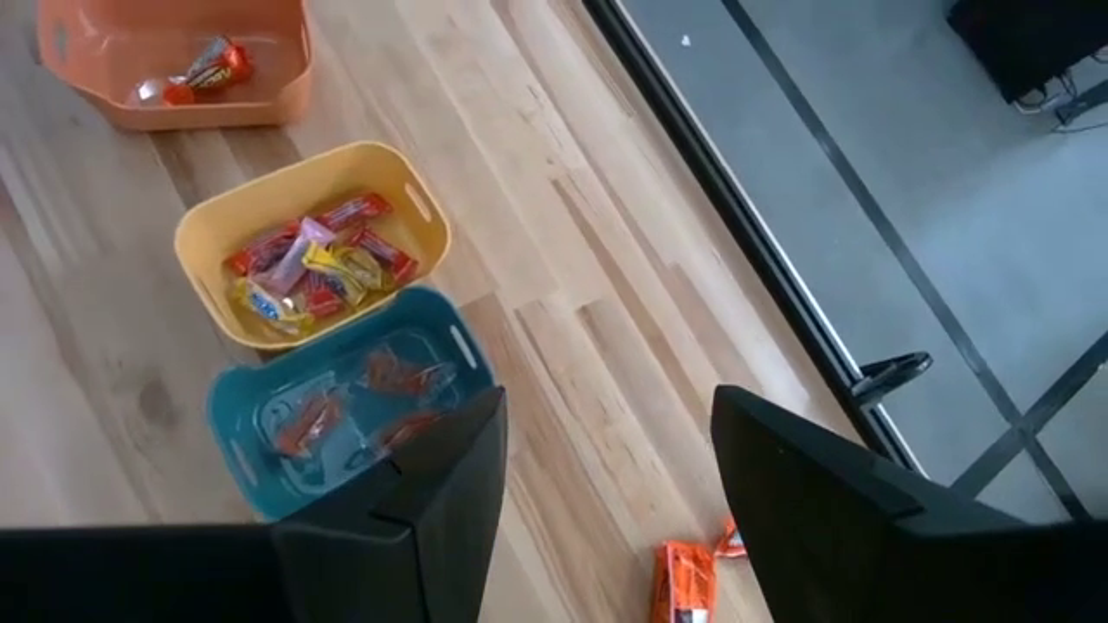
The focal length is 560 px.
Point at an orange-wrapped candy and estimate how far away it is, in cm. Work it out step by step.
Pixel: (686, 584)
Opposite edges: (653, 581), (715, 581)
Apparent size = 715 - 653 = 62 px
Actual size: about 4.8 cm
Depth = focal length * actual size / apparent size = 560 * 4.8 / 62 = 43.4 cm
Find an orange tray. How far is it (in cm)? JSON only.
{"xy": [172, 59], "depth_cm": 42.9}
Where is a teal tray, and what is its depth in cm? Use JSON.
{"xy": [347, 416], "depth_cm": 38.8}
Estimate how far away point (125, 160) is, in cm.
39.8
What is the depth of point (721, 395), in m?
0.10
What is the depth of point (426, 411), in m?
0.39
